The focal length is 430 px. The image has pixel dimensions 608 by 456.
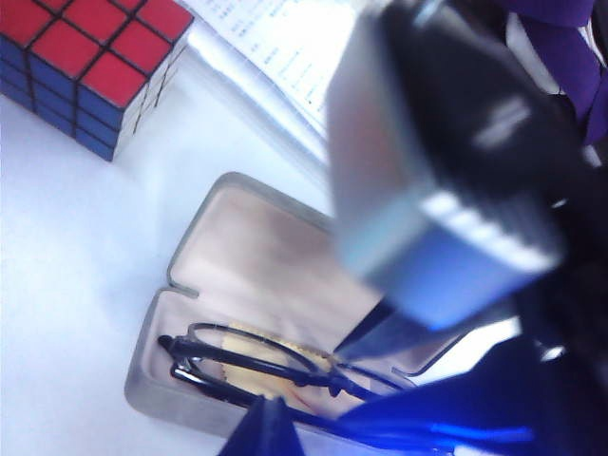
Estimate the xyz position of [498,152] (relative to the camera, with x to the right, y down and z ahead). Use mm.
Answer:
(32, -13, 75)

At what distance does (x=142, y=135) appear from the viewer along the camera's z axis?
0.218 meters

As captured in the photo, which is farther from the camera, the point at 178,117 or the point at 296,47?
the point at 296,47

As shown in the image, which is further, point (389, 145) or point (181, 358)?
point (181, 358)

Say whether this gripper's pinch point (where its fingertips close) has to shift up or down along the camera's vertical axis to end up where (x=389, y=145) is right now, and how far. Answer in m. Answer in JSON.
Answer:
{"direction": "up", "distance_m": 0.051}

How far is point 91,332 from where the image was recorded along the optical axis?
193 mm

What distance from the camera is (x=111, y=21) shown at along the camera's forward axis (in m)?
0.167

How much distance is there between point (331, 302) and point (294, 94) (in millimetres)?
125

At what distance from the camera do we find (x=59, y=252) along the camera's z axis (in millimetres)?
193

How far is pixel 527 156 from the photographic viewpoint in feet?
0.256

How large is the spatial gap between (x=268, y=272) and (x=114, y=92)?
0.102m

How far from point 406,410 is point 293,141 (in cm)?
16.7

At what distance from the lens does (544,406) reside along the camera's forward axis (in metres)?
0.097

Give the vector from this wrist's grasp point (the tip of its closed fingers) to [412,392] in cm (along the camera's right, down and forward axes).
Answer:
(4.2, 1.5, 4.5)

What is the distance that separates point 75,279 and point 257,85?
140 millimetres

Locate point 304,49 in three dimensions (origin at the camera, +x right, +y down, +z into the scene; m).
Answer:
(-0.005, -0.110, 0.266)

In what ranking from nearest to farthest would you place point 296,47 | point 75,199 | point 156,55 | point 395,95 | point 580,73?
point 395,95 → point 156,55 → point 75,199 → point 296,47 → point 580,73

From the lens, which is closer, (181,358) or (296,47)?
(181,358)

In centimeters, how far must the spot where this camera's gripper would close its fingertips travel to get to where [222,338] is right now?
11.9

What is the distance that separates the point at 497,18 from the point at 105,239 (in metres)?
0.348

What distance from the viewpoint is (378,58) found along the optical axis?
0.066m

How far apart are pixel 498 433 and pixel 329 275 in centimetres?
10.9

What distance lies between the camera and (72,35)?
16.0 cm

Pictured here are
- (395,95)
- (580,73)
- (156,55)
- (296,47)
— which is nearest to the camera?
(395,95)

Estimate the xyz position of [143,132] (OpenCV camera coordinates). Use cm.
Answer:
(-8.5, -4.9, 21.9)

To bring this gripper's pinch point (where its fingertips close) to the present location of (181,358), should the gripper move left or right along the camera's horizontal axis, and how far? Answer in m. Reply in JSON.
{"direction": "left", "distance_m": 0.048}

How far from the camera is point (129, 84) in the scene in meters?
0.166
